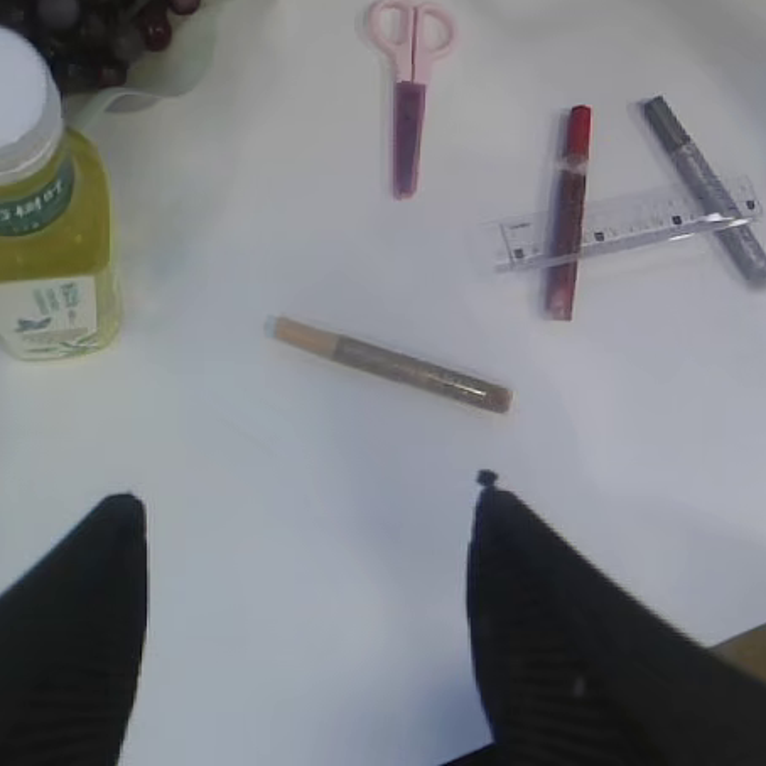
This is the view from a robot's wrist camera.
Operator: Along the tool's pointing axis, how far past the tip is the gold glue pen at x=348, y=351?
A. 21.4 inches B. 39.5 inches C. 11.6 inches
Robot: C. 11.6 inches
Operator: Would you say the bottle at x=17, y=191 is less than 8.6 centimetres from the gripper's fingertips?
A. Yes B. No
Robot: B. No
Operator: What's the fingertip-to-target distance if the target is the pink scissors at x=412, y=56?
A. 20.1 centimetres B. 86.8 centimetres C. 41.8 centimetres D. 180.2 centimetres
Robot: C. 41.8 centimetres
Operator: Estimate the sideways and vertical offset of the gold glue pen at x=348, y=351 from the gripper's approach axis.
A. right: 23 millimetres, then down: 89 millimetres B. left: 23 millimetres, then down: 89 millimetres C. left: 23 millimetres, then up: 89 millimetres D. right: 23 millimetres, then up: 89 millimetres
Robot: A. right: 23 millimetres, then down: 89 millimetres
